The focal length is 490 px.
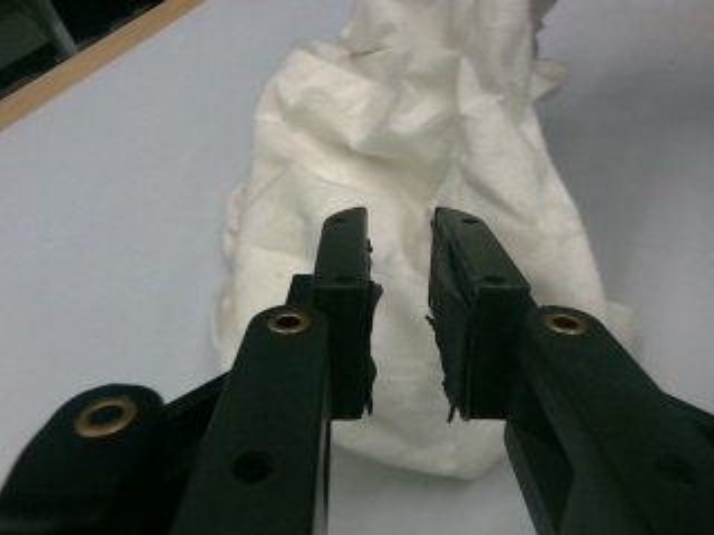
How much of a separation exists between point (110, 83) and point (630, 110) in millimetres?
371

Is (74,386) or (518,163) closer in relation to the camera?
(518,163)

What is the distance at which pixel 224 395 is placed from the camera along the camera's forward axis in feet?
0.199

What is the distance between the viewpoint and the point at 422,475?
162mm

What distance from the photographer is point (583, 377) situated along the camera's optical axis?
0.063 metres

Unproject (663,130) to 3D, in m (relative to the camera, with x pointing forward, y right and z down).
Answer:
(0.256, 0.166, -0.074)

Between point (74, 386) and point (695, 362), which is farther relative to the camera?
point (74, 386)

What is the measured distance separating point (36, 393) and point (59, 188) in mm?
147

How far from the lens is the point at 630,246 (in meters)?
0.208

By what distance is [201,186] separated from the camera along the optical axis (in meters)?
0.281

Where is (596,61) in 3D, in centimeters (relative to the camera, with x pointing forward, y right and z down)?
(31.0, 15.6, -13.4)

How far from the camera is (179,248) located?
25.0 cm

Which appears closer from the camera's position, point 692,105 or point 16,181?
point 692,105

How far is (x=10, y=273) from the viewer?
10.05 inches

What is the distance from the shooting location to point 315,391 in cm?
6.1

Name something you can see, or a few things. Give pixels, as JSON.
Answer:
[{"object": "cloth", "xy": [407, 143]}]

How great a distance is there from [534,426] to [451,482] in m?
0.096

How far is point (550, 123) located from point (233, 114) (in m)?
0.202
